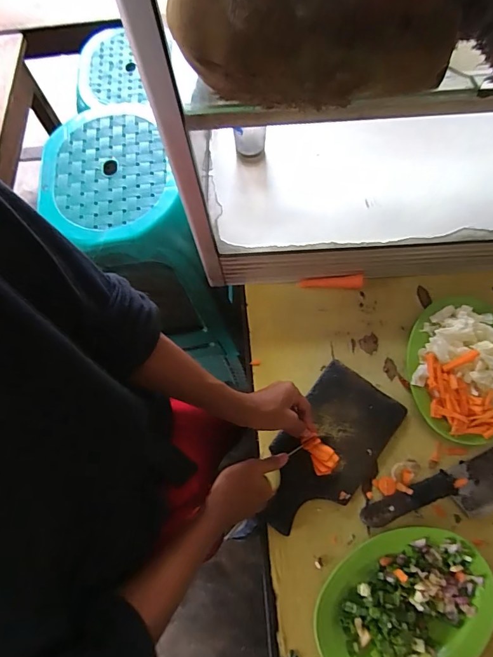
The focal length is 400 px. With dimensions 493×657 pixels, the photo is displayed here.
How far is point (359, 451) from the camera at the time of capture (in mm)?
603

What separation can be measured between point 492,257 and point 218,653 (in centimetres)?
138.3

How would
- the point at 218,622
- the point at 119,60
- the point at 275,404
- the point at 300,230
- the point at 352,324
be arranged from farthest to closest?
the point at 218,622 → the point at 119,60 → the point at 300,230 → the point at 352,324 → the point at 275,404

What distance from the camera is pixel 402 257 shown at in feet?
2.228

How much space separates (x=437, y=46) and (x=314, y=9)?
0.132 meters

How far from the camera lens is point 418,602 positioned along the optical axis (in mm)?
516

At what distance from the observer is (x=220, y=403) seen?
1.502 ft

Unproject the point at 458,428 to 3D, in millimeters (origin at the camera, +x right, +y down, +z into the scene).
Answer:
(326, 154, 595)

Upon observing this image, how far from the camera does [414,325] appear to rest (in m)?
0.683

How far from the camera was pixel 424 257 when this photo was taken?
0.672m

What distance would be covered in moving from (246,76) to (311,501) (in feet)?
1.808

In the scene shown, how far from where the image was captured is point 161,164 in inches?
27.94

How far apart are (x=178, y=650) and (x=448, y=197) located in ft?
4.747

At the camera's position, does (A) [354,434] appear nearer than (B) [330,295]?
Yes

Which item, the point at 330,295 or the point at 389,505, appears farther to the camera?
the point at 330,295

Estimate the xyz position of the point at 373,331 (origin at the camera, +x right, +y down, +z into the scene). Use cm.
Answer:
(22.5, 0.6, 69.4)

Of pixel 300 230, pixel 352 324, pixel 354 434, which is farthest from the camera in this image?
pixel 300 230

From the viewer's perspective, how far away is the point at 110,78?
39.18 inches

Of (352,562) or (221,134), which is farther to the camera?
(221,134)

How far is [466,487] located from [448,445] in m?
0.064

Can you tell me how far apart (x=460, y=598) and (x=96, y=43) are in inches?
54.41

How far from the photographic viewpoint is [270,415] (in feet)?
1.672

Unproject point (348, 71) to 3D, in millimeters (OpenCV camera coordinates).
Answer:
(99, -247, 386)
